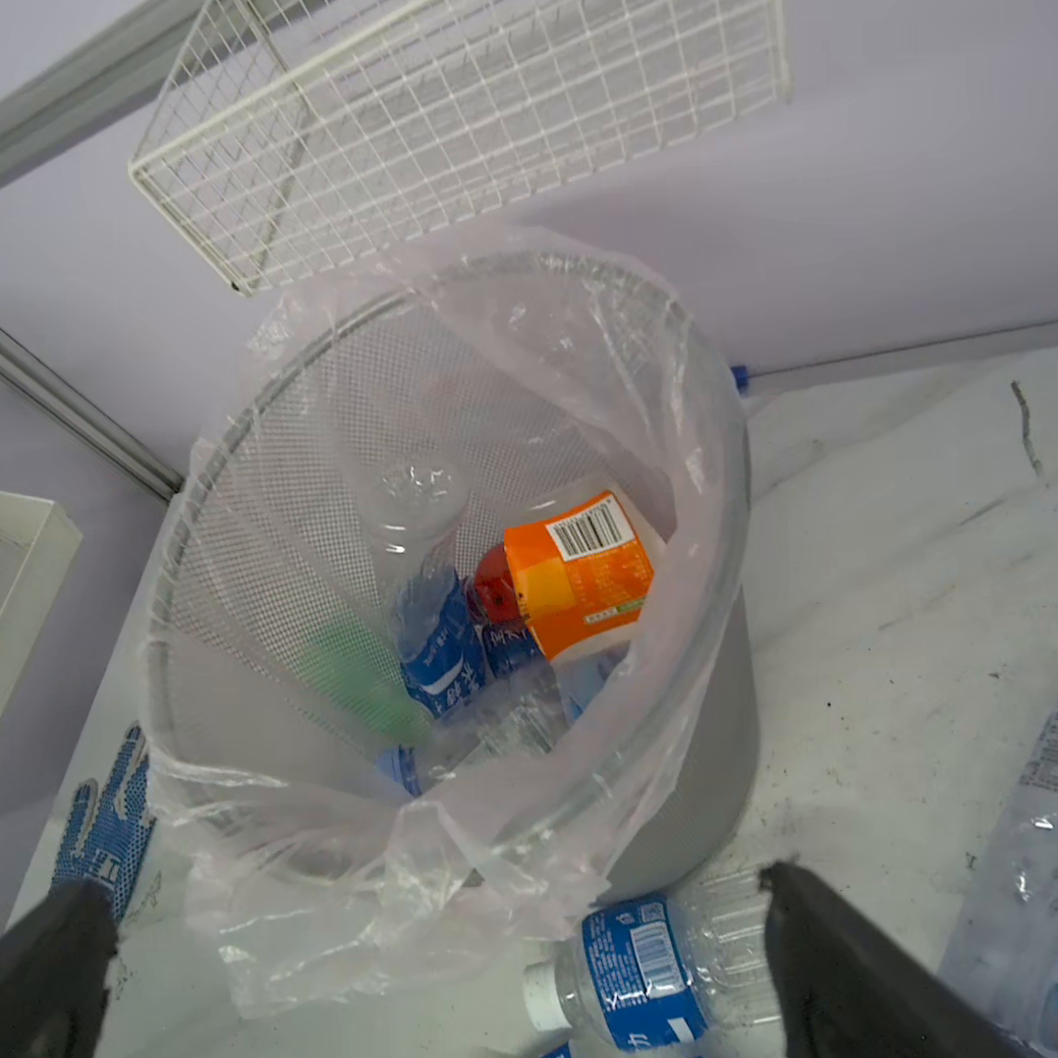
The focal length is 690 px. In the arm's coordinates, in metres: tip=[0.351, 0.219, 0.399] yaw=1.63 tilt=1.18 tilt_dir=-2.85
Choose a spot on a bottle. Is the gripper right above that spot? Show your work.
Bottle: at (659, 973)
Going straight down, the gripper lands at: (772, 1026)
Offset right in the image ≈ -0.038 m
Offset up in the image ≈ 0.018 m
Image right, in the arm's axes = (cos(yaw), sin(yaw)) = (cos(1.63), sin(1.63)) = (-0.059, 0.998)
Image up, in the arm's axes = (-sin(yaw), cos(yaw)) = (-0.998, -0.059)
Move = offset right · image right + offset up · image up = -0.038 · (-0.059, 0.998) + 0.018 · (-0.998, -0.059) = (-0.016, -0.039) m
Goal = tip + move = (0.351, 0.219) + (-0.016, -0.039) = (0.335, 0.180) m
Length of the move = √((-0.016)² + (-0.039)²) = 0.042 m
Lined up (within 0.02 m)? 0.042 ≥ 0.02, so no
